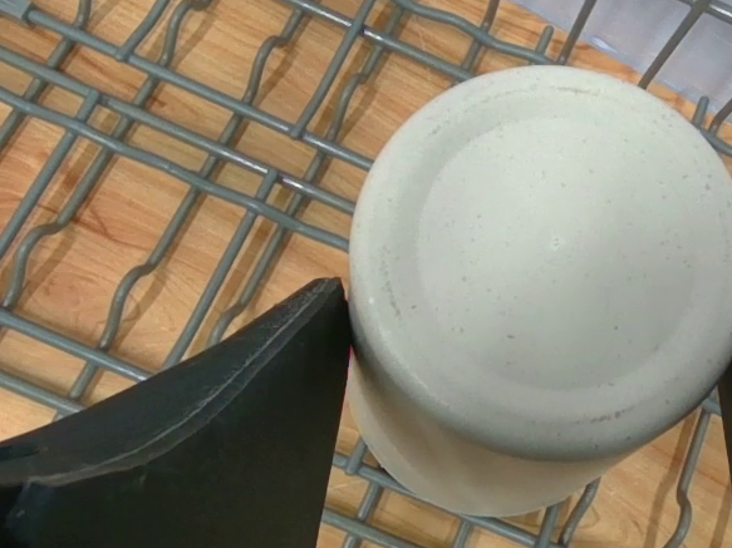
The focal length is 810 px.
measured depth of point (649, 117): 12cm
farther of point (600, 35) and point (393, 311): point (600, 35)
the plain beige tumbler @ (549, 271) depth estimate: 11cm
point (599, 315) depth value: 11cm
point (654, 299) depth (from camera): 11cm
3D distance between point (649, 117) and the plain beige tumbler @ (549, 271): 3cm
